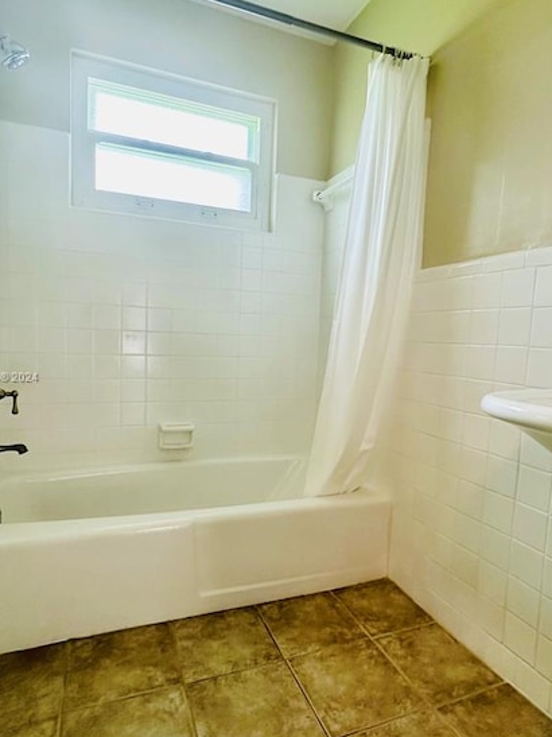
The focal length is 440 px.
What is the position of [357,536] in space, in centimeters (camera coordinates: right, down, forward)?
(33, 68, 174)

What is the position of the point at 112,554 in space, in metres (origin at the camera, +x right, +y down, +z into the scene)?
(-0.52, 0.60, 1.43)

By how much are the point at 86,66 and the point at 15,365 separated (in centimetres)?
136

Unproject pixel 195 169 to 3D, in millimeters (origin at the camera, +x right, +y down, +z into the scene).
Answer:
(-393, -990, 2239)

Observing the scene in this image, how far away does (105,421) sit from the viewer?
6.94ft

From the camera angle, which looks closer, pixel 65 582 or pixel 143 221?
pixel 65 582

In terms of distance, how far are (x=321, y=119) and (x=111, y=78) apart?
1.03 metres

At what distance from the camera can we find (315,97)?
236cm

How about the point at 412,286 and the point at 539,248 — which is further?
the point at 412,286

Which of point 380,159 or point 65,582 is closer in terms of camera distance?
point 65,582

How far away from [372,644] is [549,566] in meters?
0.61

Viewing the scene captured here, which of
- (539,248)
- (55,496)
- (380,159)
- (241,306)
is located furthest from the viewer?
(241,306)

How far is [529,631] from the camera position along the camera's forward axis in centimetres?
118

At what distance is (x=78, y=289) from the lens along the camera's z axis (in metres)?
2.05

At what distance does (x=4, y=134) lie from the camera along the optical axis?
192cm

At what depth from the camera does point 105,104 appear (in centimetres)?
209

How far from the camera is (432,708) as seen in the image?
3.77ft

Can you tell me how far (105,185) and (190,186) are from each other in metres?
0.39

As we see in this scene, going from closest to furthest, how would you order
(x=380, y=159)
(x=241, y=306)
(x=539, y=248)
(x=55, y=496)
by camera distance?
(x=539, y=248), (x=380, y=159), (x=55, y=496), (x=241, y=306)

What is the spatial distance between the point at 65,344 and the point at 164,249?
0.63 meters

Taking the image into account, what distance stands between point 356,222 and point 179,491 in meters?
1.49

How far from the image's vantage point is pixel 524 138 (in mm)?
1269

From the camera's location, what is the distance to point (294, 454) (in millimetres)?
2407
